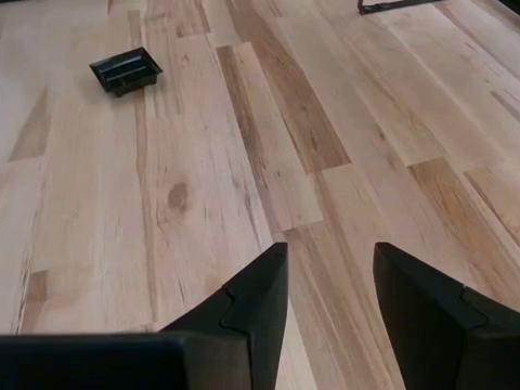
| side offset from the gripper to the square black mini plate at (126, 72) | Left: 20.5 centimeters. |
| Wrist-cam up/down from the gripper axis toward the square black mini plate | Up. |
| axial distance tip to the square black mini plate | 30.9 centimeters. |
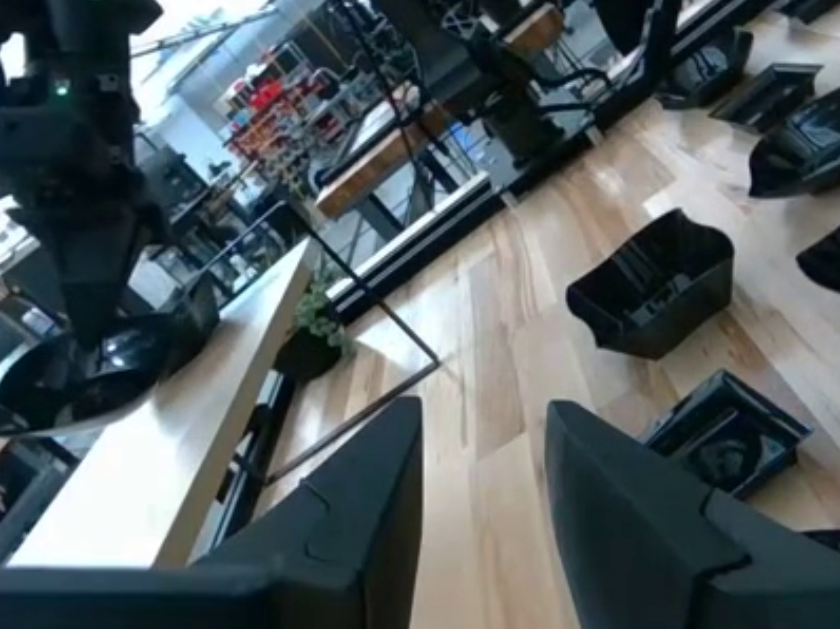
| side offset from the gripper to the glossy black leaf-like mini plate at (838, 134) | Right: 23.7 centimeters. |
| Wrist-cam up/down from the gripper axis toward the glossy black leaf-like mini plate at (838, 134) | Up. |
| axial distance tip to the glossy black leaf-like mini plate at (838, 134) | 33.3 centimeters. |
